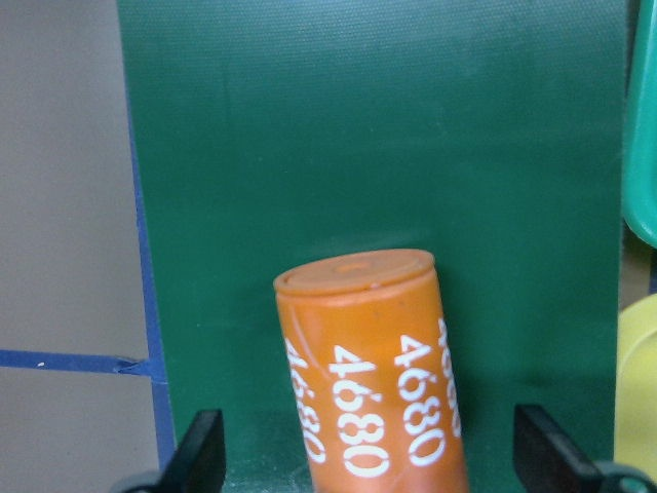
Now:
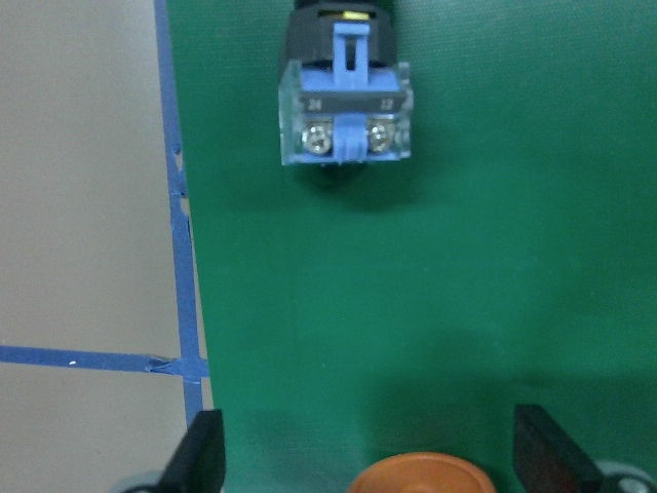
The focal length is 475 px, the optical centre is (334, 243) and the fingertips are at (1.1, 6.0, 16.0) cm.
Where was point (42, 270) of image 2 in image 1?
[9, 272]
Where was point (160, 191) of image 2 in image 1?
[125, 193]
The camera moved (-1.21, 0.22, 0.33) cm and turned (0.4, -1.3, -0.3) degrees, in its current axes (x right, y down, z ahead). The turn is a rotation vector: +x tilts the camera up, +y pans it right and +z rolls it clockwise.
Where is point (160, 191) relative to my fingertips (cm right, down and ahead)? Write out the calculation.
Match in image 1: (125, 193)
Lens distortion: small
Without the rotation = (125, 193) rotated by (-0.4, 1.3, 0.3) degrees = (138, 196)
Parallax in x = 138 − 160 = -22 px
Pixels from centre = 138 − 334 = -196 px
Depth = (focal length × move right − pixels from centre × move ahead) / parallax = (475 × (-1.21) − (-196) × 0.33) / (-22) = (-574.75 − (-64.68)) / (-22) = -510.07 / (-22) = 23.2 cm
Right of the camera = (x − centre x) × depth / focal length = (160 − 334) × 23.2 / 475 = -8.5 cm
Down from the camera = (y − centre y) × depth / focal length = (191 − 243) × 23.2 / 475 = -2.5 cm
Offset = (right, down, depth) − fingertips = (-8.5, -2.5, 23.2) − (1.1, 6.0, 16.0) = (-9.6, -8.5, 7.2) cm
Would the fingertips close on that exact spot? no
